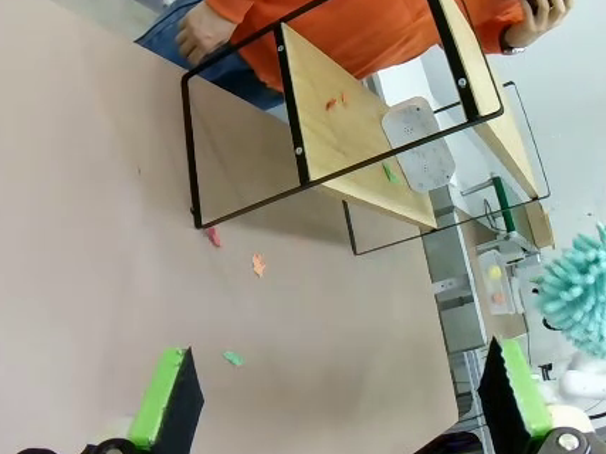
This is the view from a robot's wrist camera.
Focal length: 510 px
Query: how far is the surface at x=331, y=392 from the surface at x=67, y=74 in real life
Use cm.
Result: Around 52.5 cm, point to point.
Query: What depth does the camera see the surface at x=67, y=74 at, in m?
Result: Somewhere near 0.463 m.
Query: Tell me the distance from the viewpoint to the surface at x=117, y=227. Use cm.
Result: 46.7 cm from the camera.
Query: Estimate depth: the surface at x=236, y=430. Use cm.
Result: Around 51.1 cm.
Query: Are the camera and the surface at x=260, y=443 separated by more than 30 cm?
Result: yes
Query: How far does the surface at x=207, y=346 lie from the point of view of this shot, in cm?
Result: 52.1 cm, roughly.
